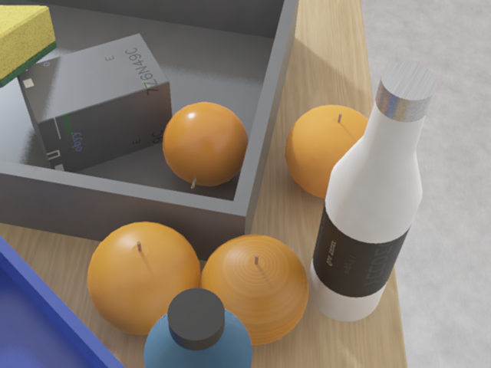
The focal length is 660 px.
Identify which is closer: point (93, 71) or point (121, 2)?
point (93, 71)

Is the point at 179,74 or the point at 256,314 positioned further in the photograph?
the point at 179,74

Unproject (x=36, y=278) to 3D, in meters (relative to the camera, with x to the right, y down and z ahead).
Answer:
(-0.151, 0.068, 0.474)

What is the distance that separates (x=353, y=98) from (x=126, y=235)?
305mm

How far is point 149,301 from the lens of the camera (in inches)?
17.82

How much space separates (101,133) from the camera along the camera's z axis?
1.882 feet

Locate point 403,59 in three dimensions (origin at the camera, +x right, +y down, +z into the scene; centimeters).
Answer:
(49.1, -38.6, 203.1)

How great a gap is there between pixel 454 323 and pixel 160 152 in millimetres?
1094

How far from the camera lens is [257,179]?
53.6 centimetres

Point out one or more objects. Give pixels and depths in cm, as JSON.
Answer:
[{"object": "bottle", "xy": [372, 198], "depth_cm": 40.0}]

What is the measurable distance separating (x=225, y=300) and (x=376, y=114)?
0.172m

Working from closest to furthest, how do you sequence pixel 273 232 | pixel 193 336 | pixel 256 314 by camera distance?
pixel 193 336 → pixel 256 314 → pixel 273 232

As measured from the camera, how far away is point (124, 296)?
0.452 m

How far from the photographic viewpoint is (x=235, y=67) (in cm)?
68.7

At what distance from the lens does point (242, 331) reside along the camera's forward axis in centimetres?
38.0

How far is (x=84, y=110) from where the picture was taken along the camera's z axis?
1.784ft

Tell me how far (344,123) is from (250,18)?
21.8cm

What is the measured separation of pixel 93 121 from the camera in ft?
1.831
